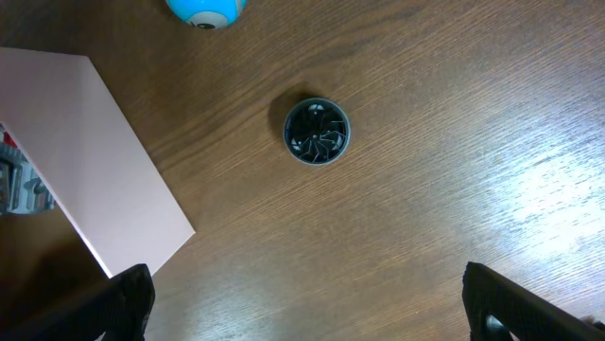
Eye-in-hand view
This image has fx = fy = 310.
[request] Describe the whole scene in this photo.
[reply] A small, round black object with curved blades or fins inside it sits on a brown wood-grain surface. A pale panel with some silvery items behind it is on the left, and part of a bright blue rounded object shows at the top. Dark gripper tips reach in from the two bottom corners, and light reflects off the surface on the right.
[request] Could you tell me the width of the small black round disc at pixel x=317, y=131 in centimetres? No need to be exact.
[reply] 5cm.
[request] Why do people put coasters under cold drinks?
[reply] Coasters catch the moisture that forms on the glass, so it doesn't leave rings on the table.
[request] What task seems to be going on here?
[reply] The gripper seems to be moving in to pick up the small round object with the curved blades, though it isn't holding it yet.
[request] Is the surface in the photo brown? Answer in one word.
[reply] Yes
